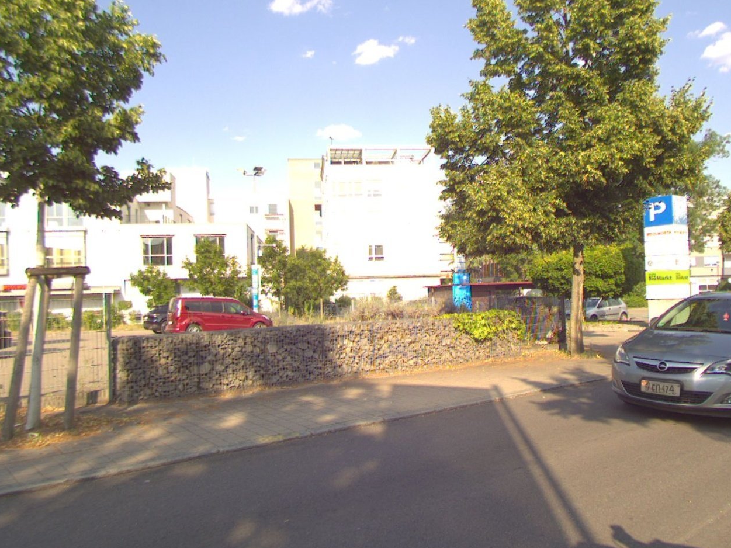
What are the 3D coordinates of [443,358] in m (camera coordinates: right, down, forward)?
(1.45, 1.50, 10.64)

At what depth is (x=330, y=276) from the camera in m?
45.1

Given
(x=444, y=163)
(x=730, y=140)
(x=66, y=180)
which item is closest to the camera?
(x=66, y=180)

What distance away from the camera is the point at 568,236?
11305 mm

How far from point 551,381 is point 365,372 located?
292cm

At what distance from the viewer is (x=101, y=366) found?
7493mm

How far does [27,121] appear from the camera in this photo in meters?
5.73

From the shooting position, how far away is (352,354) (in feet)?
30.6

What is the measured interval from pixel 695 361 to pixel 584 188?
6.56 meters

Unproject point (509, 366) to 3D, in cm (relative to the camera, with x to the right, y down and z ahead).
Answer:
(259, 160, 1033)

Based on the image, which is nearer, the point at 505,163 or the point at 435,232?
the point at 505,163

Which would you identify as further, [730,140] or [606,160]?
[730,140]

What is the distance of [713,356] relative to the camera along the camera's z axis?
637 cm

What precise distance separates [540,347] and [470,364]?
3135mm

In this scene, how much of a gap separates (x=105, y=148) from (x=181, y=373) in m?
2.85

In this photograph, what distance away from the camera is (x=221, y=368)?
794cm

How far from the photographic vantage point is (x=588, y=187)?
12.1m

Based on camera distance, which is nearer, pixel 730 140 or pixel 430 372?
pixel 430 372

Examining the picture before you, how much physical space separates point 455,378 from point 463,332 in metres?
2.17

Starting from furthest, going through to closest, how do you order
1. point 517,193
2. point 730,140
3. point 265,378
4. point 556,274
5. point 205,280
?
1. point 730,140
2. point 205,280
3. point 556,274
4. point 517,193
5. point 265,378

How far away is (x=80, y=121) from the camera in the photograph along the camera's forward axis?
18.4 ft

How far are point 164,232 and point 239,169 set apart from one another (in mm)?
27653

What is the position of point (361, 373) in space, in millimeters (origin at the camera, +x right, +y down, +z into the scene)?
(-50, 1562, 9403)
